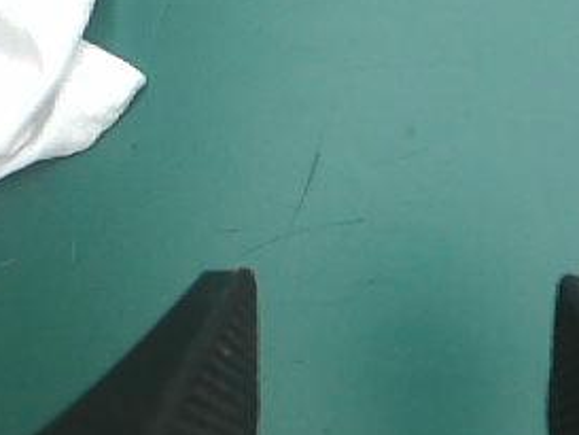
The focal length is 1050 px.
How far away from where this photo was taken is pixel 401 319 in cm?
37.2

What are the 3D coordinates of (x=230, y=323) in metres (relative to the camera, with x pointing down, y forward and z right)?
(0.010, 0.107, -0.006)

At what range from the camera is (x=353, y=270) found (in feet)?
1.230

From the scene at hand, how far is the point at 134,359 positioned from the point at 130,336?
0.285 m

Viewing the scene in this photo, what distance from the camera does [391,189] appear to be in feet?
1.231

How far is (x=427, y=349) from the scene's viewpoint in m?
0.370

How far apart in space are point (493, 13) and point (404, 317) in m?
0.114

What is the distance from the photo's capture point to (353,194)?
0.377m

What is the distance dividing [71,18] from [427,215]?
0.145 m

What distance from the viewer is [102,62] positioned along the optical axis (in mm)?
383

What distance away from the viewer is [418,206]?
1.226ft

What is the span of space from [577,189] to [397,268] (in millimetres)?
70

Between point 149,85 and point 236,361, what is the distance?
0.945 feet

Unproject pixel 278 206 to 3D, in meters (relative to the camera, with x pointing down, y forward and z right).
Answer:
(-0.004, 0.379, -0.004)

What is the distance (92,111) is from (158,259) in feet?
0.190

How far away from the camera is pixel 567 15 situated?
372 mm

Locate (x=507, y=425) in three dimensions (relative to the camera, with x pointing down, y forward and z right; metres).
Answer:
(0.070, 0.365, 0.075)

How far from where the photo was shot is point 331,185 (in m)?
0.378
